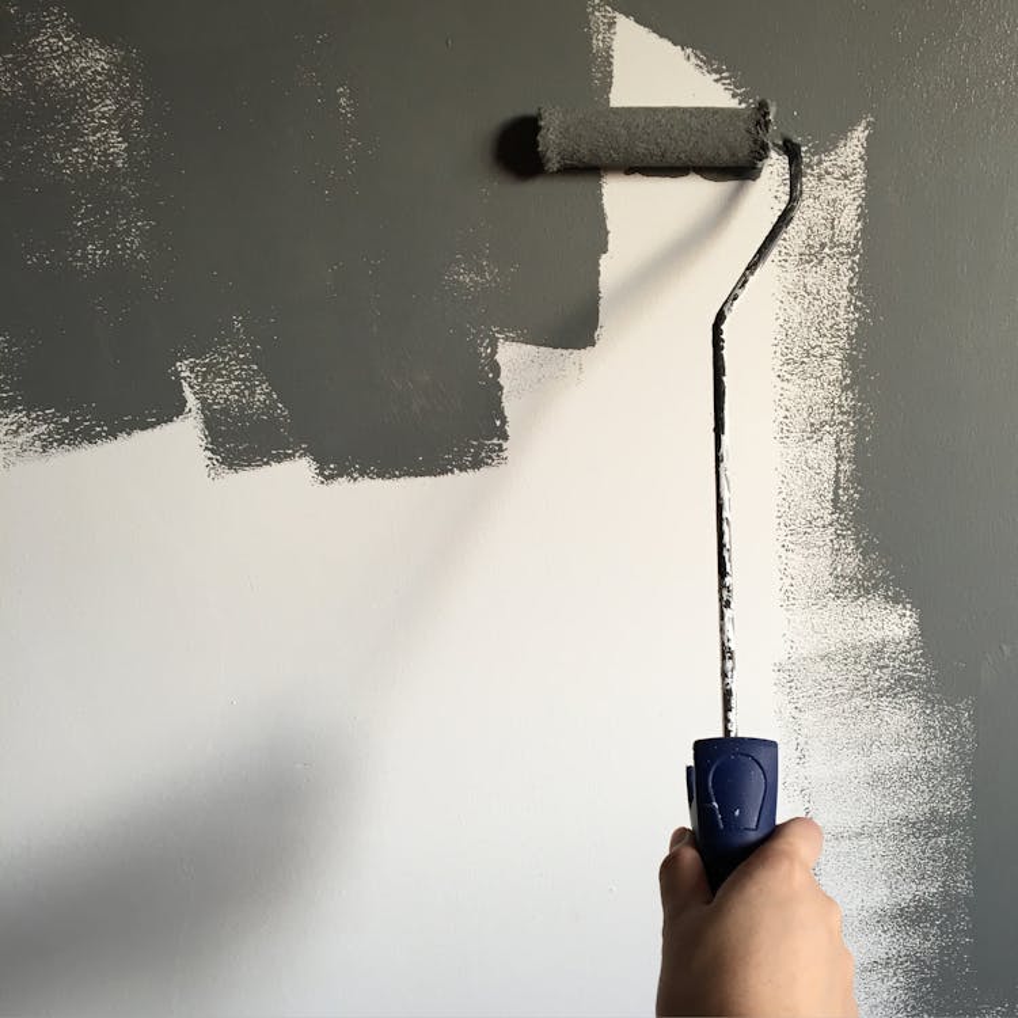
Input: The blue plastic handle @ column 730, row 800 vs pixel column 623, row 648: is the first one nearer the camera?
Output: yep
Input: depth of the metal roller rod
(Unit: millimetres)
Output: approximately 657mm
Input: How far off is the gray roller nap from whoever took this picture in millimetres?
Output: approximately 645mm
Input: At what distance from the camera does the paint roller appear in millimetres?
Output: approximately 650mm
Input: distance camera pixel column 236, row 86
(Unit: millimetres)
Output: approximately 652mm
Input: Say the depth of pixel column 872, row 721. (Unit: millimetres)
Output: approximately 690mm
